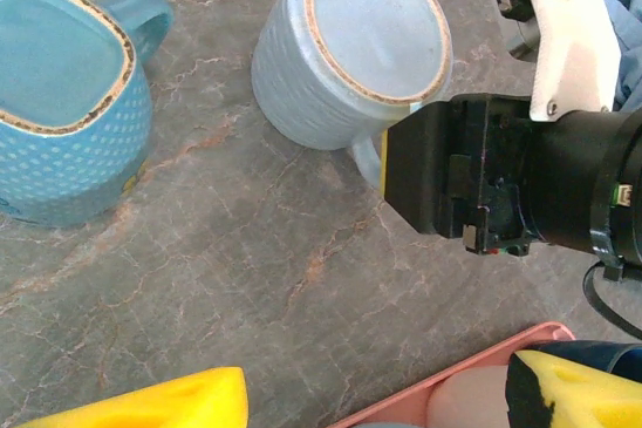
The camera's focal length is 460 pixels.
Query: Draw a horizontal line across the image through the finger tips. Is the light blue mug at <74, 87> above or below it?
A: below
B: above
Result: B
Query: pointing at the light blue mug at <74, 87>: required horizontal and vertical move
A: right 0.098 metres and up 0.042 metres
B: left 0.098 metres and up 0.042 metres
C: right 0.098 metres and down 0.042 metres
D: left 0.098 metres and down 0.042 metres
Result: B
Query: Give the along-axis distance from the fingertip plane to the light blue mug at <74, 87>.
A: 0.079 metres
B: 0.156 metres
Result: A
